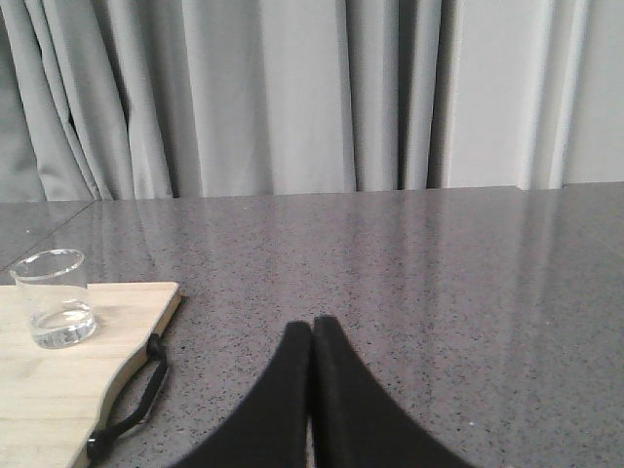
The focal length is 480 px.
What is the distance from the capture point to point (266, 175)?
30.76 inches

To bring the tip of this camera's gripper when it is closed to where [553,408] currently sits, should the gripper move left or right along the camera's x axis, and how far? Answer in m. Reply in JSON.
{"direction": "right", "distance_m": 0.151}

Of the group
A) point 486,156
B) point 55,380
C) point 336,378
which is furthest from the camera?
point 486,156

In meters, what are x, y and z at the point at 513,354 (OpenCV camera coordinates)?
(0.148, 0.098, 0.359)

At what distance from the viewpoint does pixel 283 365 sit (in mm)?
90

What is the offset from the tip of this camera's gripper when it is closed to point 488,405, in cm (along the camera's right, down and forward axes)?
(11.1, 8.5, 19.3)

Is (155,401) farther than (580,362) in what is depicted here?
No

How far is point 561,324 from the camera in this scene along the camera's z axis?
395 millimetres

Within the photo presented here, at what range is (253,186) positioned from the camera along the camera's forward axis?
2.548ft

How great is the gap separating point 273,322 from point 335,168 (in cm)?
39.0

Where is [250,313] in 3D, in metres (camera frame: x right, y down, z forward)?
(-0.059, 0.080, 0.426)

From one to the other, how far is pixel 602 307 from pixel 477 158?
37.4cm

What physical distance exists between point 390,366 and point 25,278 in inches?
10.40

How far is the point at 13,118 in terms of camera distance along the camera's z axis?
2.434 feet

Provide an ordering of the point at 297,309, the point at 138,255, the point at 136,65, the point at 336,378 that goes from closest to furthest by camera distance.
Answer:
the point at 336,378, the point at 297,309, the point at 138,255, the point at 136,65

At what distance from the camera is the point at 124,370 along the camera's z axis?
0.334m

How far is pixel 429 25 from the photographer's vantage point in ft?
2.260

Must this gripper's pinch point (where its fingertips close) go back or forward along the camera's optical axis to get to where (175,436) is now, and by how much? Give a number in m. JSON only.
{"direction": "forward", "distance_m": 0.176}

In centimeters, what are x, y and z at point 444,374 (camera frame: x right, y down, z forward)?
(9.1, 10.7, 34.0)

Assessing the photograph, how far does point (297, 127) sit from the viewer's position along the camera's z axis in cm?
74.3

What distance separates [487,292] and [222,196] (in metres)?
0.462

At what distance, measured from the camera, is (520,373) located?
0.338 m

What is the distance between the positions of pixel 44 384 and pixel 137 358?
0.196 ft

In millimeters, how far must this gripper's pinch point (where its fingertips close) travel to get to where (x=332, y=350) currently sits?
23

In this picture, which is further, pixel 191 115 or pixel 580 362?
pixel 191 115

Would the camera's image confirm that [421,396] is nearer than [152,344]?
Yes

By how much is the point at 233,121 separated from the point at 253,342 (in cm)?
43.9
